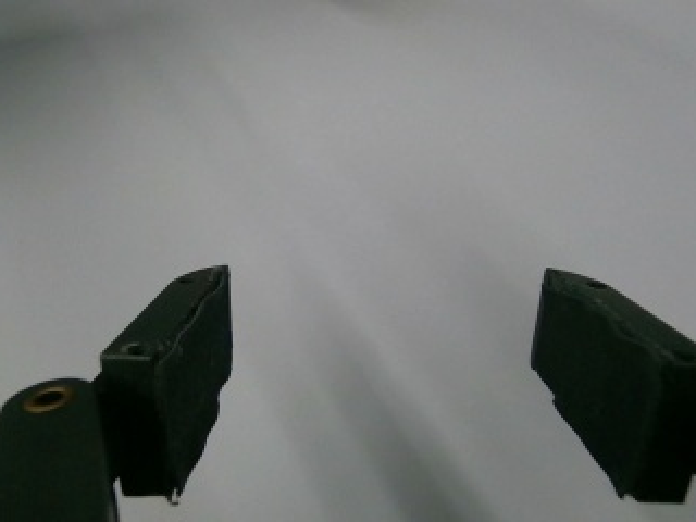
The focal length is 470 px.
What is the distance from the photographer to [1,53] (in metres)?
0.314

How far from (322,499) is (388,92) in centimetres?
19.8

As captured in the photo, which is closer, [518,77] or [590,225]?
[590,225]

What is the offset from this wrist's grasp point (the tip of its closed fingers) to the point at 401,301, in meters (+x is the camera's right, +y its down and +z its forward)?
(0.015, 0.009, 0.072)

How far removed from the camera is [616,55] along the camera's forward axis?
0.830ft

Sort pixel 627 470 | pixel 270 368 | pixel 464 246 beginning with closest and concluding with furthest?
pixel 627 470, pixel 270 368, pixel 464 246

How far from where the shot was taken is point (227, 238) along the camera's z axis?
20.9 centimetres

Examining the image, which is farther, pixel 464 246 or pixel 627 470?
pixel 464 246

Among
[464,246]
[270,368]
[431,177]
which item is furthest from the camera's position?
[431,177]

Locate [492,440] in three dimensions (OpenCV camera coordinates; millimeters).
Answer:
(47, 58, 154)

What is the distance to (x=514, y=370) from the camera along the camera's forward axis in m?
0.166

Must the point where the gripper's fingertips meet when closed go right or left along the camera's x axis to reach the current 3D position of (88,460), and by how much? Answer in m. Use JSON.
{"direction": "left", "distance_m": 0.036}

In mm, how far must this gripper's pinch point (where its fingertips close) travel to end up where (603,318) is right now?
49

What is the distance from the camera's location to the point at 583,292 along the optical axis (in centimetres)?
8.9

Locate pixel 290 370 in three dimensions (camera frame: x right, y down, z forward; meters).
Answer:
(-0.021, 0.040, 0.173)

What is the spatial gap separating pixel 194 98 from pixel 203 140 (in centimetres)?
3.7

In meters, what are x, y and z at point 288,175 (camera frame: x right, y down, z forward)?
(-0.029, -0.041, 0.227)

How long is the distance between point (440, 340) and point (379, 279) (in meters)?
0.035

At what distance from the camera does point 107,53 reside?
30.2cm

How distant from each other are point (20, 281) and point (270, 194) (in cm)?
11.9

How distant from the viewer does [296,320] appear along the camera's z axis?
0.603 ft

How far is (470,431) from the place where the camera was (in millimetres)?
156

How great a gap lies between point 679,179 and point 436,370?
13.8cm

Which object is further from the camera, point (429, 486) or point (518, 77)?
point (518, 77)

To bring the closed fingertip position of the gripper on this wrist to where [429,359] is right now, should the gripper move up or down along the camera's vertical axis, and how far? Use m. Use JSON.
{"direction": "down", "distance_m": 0.029}

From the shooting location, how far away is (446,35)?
276mm

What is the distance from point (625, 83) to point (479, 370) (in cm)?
17.4
